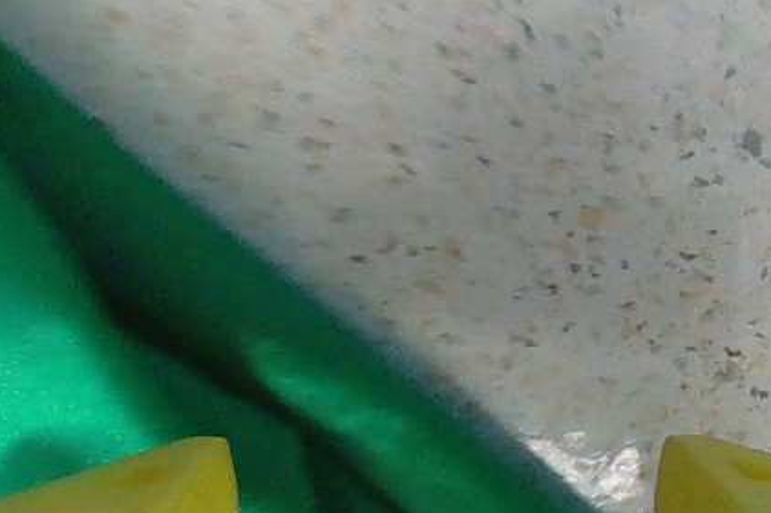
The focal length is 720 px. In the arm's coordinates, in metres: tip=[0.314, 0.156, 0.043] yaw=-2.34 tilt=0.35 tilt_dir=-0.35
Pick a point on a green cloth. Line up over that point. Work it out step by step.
Green cloth: pixel (55, 320)
Spot straight below the gripper: (471, 379)
Error right in the picture ≈ -0.059 m
Error up in the picture ≈ 0.017 m
Picture right, in the arm's axes = (cos(yaw), sin(yaw)) = (cos(-2.34), sin(-2.34)) = (-0.696, -0.718)
Picture up, in the arm's axes = (-sin(yaw), cos(yaw)) = (0.718, -0.696)
Move = error right × picture right + error up × picture up = -0.059 × (-0.696, -0.718) + 0.017 × (0.718, -0.696) = (0.053, 0.031) m
Goal = tip + move = (0.314, 0.156) + (0.053, 0.031) = (0.367, 0.187) m
Length of the move = √(0.053² + 0.031²) = 0.061 m
Lined up before the move (within 0.02 m)? 0.061 ≥ 0.02, so no
